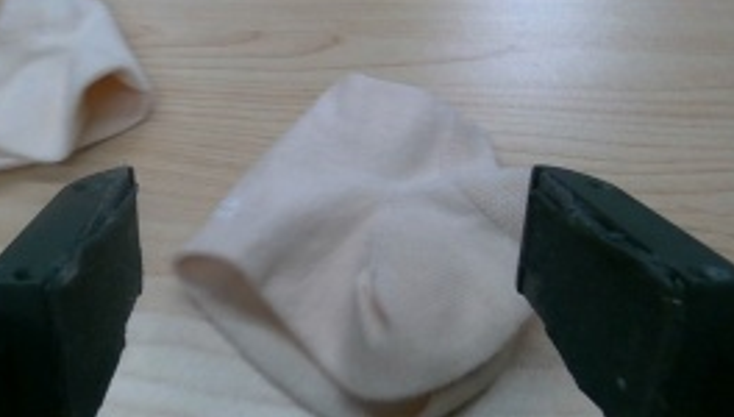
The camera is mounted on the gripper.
Q: Which one is less deep in the scene, the spot at (665, 246) or the spot at (526, 387)?
A: the spot at (665, 246)
Q: From this vantage point, how far off is the spot at (162, 376) in millimetres? No need to be exact.
A: roughly 158 mm
Q: The spot at (651, 379) is how far from the camera in millimetres? No need to be exact.
A: roughly 75 mm
Q: How far into the scene is the spot at (529, 54), counting from the camera in millimetres? No need to be exact.
A: roughly 226 mm
